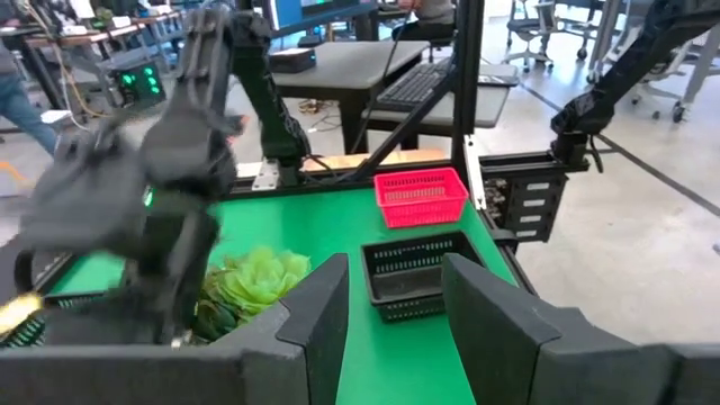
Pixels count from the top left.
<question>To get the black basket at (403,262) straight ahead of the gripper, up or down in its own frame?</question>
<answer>down</answer>
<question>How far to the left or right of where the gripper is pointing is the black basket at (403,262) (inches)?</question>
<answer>right by 1.9</answer>
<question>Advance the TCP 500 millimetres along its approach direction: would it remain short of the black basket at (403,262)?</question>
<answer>No</answer>
